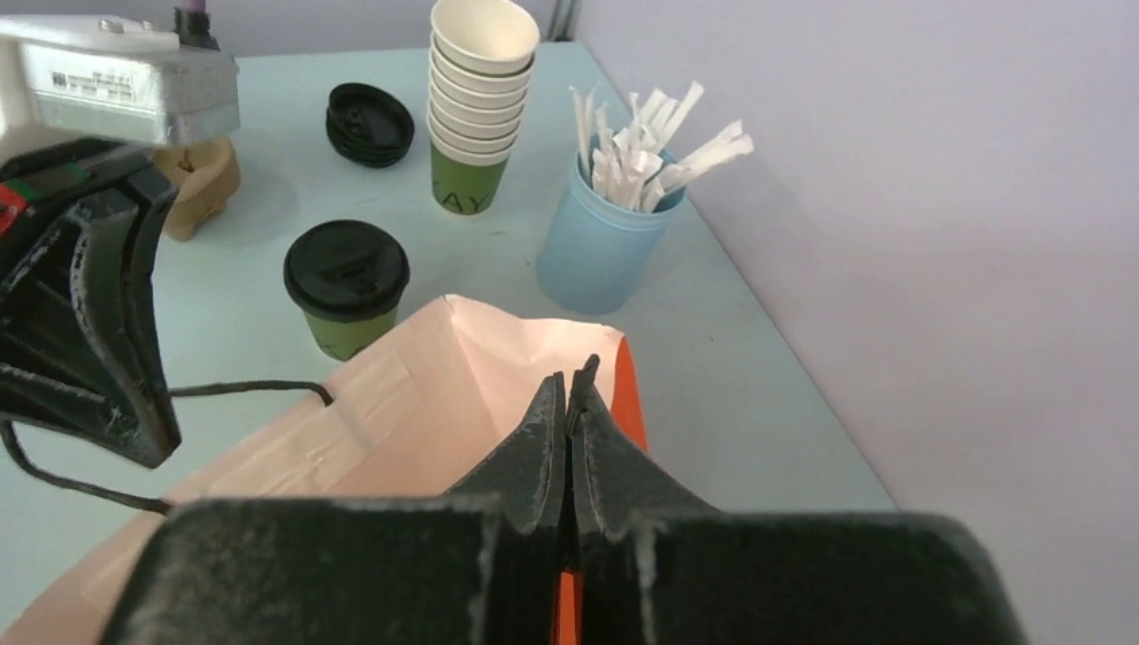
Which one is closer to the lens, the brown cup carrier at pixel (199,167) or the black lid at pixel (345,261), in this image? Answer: the black lid
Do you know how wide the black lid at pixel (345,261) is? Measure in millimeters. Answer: 86 millimeters
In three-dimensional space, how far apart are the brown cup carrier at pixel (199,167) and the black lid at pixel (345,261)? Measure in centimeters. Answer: 20.8 centimeters
